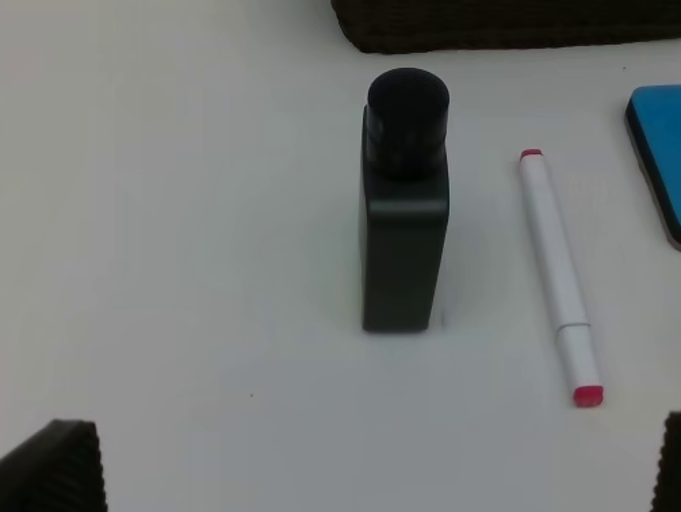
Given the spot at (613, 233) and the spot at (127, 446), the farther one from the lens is the spot at (613, 233).
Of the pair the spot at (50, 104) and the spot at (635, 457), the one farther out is the spot at (50, 104).
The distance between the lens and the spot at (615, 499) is 36.9 centimetres.
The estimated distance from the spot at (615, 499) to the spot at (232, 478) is 17.1 centimetres.
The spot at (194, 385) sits 39.7 centimetres from the camera.
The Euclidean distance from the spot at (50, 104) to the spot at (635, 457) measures 38.0 centimetres.
